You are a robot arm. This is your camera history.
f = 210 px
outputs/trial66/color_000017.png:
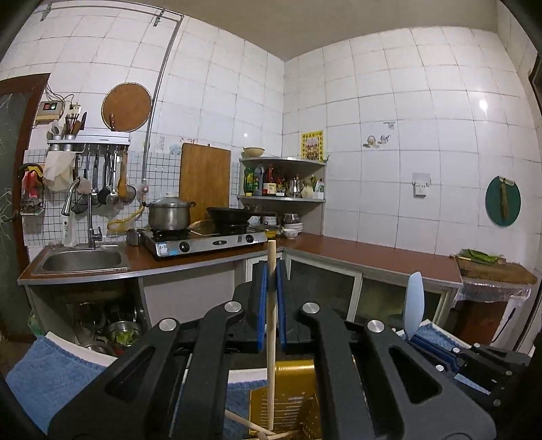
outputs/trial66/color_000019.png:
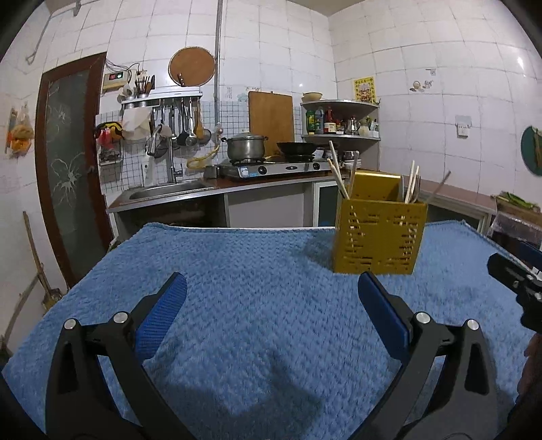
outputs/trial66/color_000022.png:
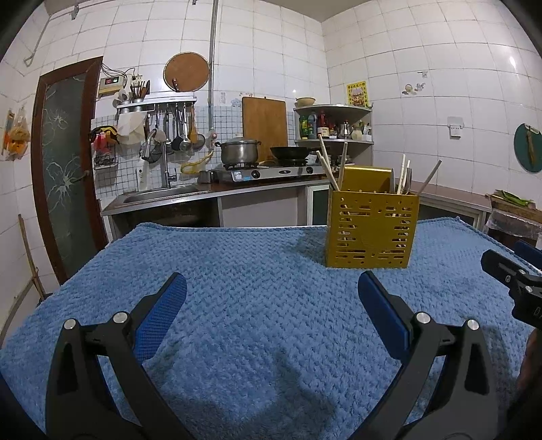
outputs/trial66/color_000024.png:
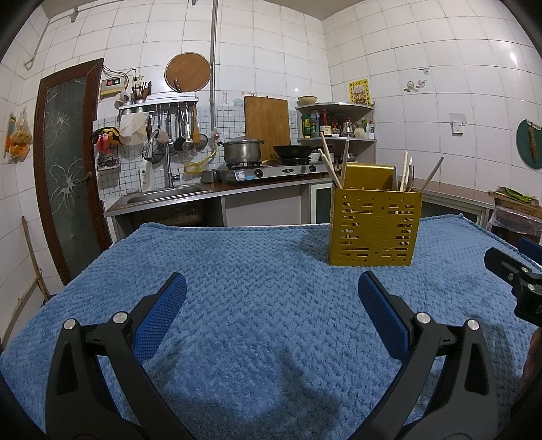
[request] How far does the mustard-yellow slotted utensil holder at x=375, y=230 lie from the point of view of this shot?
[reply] ~0.30 metres
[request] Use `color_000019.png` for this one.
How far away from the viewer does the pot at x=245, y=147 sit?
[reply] ~1.22 metres
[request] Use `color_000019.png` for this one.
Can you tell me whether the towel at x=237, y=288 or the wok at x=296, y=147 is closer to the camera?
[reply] the towel
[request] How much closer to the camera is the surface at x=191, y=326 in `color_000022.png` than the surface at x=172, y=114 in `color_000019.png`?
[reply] 1.02 metres
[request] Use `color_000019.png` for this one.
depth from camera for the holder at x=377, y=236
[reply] ~0.30 metres
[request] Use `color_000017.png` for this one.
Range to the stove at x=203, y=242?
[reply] ~1.02 metres
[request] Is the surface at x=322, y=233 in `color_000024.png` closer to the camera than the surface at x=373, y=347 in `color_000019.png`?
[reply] no
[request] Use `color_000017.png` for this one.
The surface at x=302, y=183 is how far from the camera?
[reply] ~1.76 metres
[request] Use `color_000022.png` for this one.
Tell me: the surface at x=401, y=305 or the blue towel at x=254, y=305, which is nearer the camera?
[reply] the surface at x=401, y=305
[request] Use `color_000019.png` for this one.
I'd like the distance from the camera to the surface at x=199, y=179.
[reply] ~1.36 metres
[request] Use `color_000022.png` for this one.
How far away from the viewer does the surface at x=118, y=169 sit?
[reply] ~1.16 metres
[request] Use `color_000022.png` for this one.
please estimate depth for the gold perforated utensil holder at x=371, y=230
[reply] ~0.30 metres
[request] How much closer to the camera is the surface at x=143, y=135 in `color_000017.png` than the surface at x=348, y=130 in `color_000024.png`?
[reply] 0.52 metres
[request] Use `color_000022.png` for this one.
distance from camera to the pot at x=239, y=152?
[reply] ~1.24 metres
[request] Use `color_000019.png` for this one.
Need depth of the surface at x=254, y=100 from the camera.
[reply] ~1.52 metres
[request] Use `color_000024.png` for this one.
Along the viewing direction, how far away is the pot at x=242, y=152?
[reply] ~1.24 metres
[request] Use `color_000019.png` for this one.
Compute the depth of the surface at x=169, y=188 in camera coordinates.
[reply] ~1.14 metres
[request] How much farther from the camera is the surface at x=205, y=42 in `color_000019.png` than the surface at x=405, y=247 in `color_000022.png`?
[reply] 0.88 metres
